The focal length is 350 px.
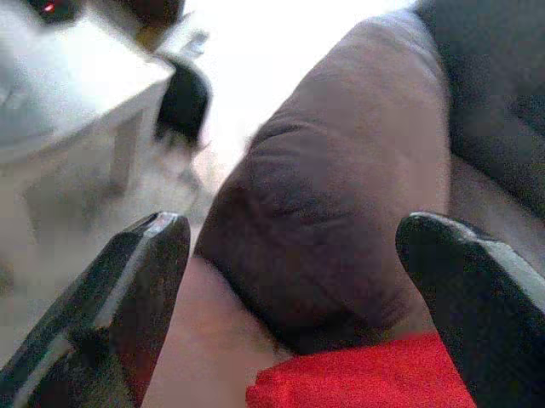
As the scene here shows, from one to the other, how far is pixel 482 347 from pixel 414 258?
33 mm

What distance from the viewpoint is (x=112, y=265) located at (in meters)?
0.066

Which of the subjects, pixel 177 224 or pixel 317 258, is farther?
pixel 317 258

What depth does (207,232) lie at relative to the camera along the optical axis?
0.452 metres

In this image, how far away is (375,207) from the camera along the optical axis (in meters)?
0.305

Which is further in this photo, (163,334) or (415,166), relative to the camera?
(415,166)

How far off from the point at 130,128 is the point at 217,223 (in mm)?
305

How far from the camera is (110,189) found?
2.522 ft

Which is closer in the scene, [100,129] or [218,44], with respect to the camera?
[100,129]

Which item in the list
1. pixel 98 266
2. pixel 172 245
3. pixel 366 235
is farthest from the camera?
pixel 366 235

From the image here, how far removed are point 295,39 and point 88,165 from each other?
0.661m

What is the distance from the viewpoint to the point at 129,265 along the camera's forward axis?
0.218 feet

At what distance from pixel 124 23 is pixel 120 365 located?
104.8cm

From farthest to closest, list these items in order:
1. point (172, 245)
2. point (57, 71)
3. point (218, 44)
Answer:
point (218, 44), point (57, 71), point (172, 245)

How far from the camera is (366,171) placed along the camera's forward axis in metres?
0.310

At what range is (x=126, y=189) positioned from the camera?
77.2cm

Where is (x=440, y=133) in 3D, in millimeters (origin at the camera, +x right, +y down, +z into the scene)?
(215, -90, 447)

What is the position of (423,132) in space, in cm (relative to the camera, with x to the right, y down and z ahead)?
(17.2, -8.2, 39.7)

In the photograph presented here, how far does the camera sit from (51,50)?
42.0 cm

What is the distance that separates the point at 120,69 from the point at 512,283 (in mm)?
562

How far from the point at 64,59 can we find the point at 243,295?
0.378 m

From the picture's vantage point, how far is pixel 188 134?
861mm

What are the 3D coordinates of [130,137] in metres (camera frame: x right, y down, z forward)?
(-0.265, -0.122, 0.634)
